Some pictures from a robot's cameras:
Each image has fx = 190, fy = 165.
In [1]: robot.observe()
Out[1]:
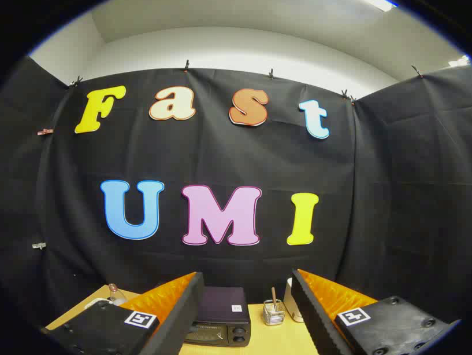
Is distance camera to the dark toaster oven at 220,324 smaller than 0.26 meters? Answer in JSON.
{"result": false}
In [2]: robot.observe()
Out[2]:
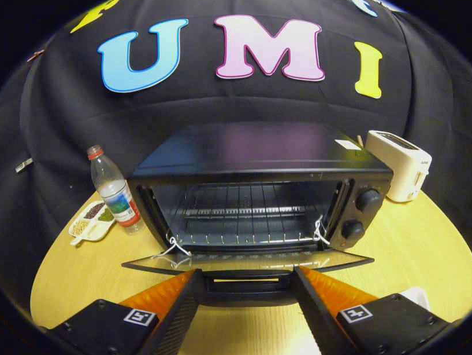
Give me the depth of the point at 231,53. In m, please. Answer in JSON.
{"result_m": 0.461}
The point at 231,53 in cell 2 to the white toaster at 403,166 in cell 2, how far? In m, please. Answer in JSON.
{"result_m": 0.601}
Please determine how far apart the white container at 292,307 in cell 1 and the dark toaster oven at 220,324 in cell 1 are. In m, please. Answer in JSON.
{"result_m": 0.384}
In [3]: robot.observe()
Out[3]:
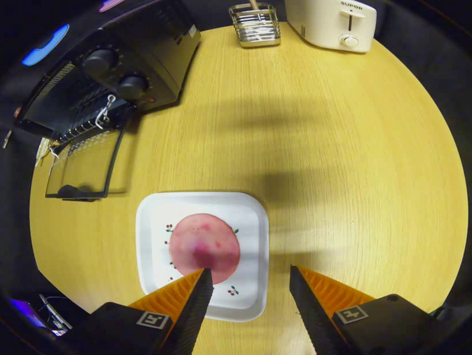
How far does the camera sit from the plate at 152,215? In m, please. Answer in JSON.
{"result_m": 0.214}
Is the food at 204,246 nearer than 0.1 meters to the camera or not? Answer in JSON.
{"result": false}
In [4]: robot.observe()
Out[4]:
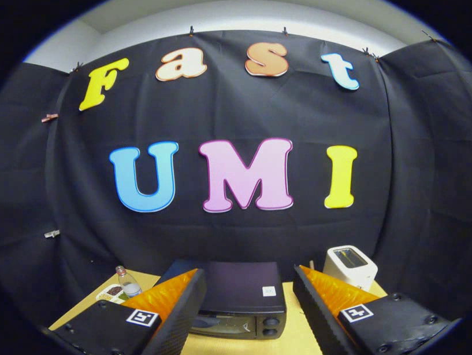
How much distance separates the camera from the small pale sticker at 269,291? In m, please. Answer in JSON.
{"result_m": 0.340}
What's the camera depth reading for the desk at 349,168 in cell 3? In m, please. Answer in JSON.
{"result_m": 0.172}
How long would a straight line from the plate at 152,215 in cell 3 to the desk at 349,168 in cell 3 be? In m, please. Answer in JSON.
{"result_m": 0.233}
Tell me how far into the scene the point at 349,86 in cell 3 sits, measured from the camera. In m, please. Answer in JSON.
{"result_m": 0.192}
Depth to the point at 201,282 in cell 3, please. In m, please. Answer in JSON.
{"result_m": 0.117}
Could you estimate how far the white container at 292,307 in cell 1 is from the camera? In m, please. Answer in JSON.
{"result_m": 0.565}
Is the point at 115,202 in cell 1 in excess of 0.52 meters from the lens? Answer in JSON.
{"result": true}
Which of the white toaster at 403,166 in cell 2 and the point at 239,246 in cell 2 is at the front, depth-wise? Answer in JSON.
{"result": "point at 239,246 in cell 2"}
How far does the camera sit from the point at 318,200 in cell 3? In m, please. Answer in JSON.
{"result_m": 0.173}
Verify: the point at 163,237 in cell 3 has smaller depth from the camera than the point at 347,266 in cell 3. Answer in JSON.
{"result": false}
